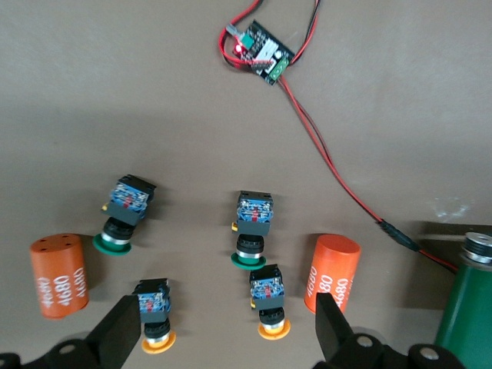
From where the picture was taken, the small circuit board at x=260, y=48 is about 27.0 cm away.
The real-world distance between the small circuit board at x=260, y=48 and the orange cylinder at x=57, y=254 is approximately 28.3 cm.
